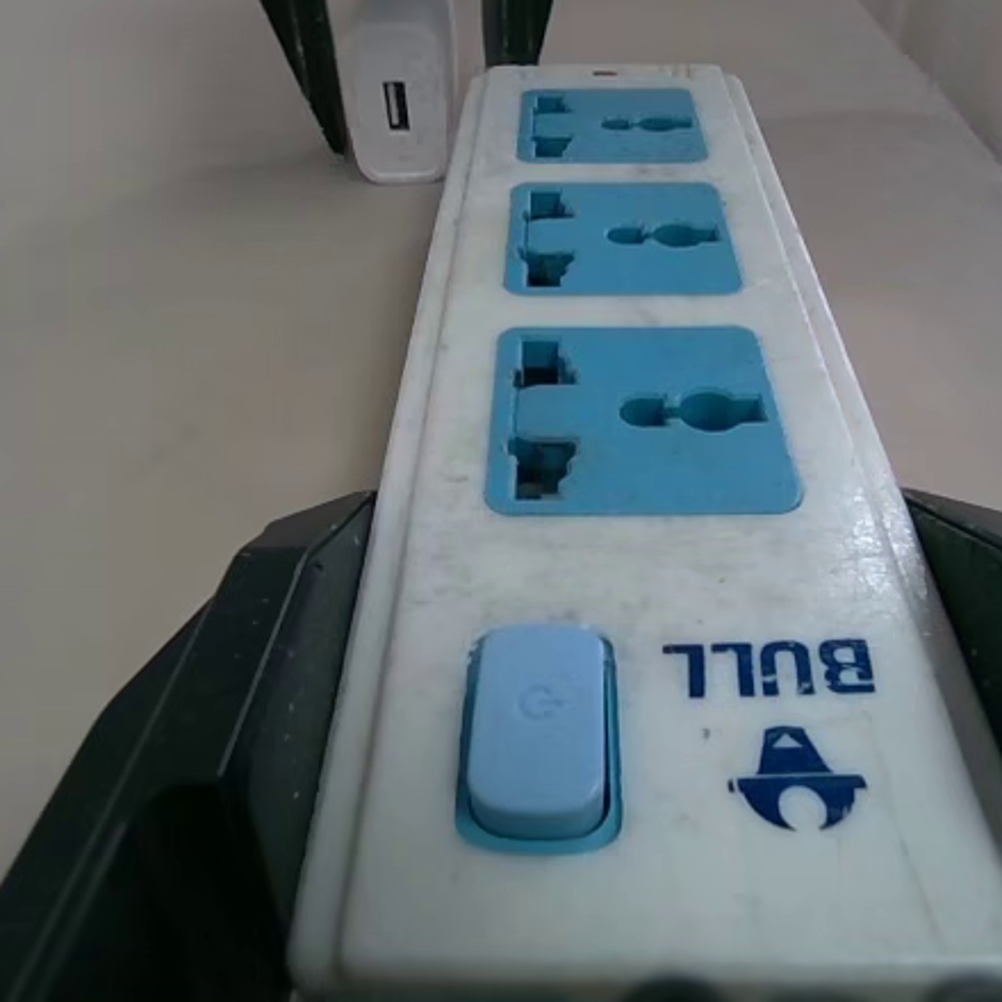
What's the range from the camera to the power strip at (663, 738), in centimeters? I'd say 7.0 centimeters.
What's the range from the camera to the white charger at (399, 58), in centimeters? I'd say 18.0 centimeters.
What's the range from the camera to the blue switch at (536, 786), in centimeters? I'd say 6.5 centimeters.
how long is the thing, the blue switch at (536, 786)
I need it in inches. It's 0.7 inches long.
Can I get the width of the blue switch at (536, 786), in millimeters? Somewhere near 11 millimeters.
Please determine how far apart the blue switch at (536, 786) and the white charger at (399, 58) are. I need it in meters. That's roughly 0.158 meters.
